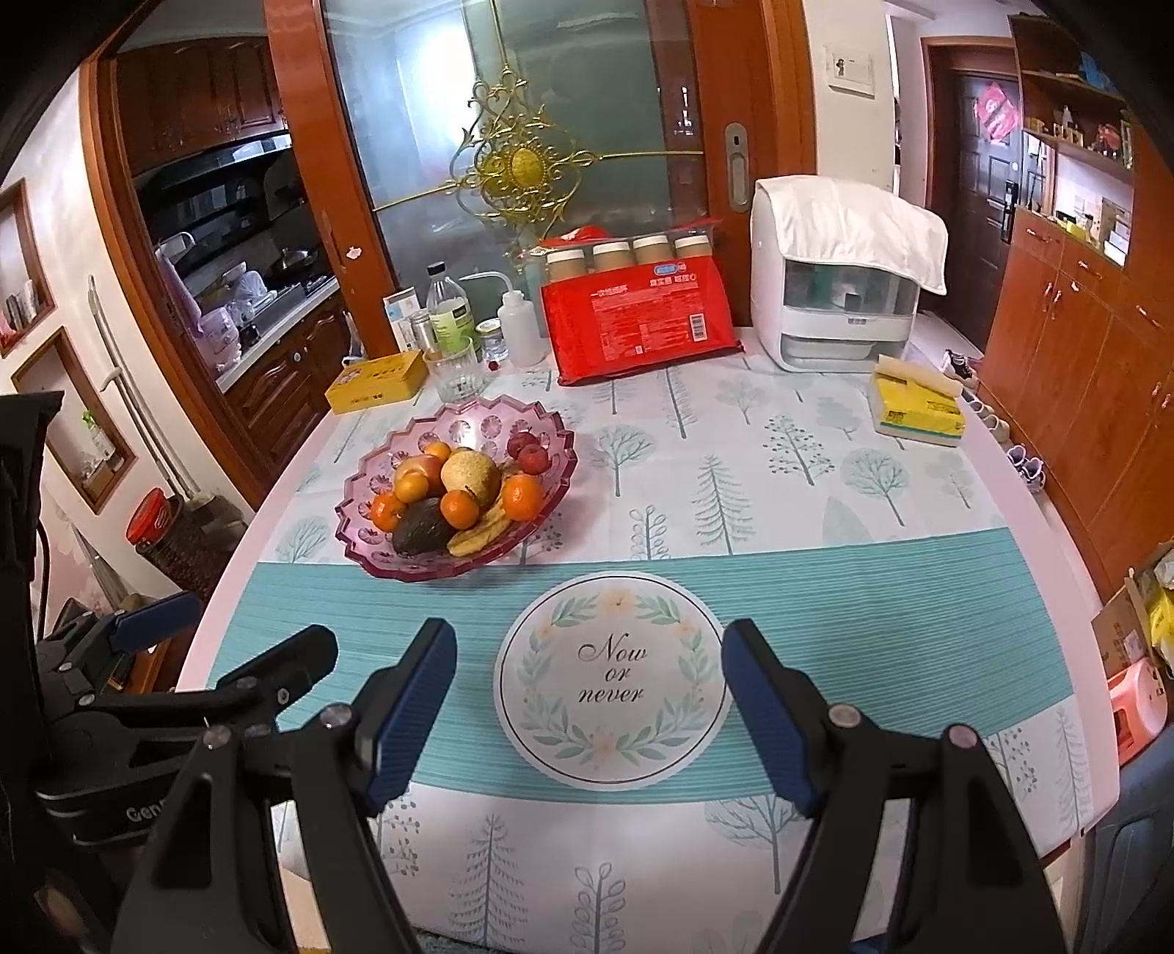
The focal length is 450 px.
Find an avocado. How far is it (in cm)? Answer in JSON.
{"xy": [420, 527], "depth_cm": 43.1}
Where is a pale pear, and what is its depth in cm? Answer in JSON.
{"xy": [472, 472], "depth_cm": 45.4}
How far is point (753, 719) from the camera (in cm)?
9.6
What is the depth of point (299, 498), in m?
0.588
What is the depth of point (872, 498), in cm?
44.3
